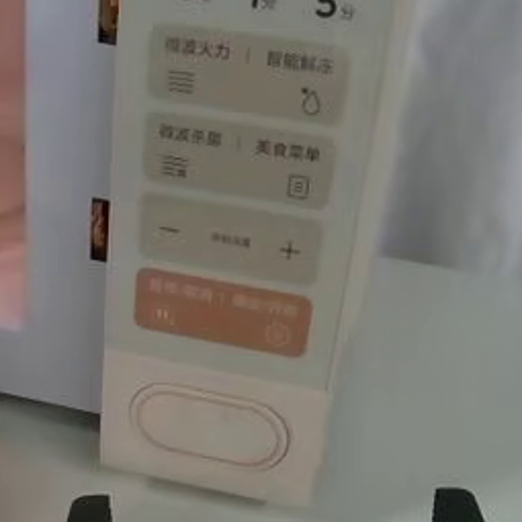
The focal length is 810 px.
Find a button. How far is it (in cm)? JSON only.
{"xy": [211, 424], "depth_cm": 28.5}
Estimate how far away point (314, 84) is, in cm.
23.2
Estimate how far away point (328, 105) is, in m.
0.23
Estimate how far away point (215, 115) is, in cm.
24.1
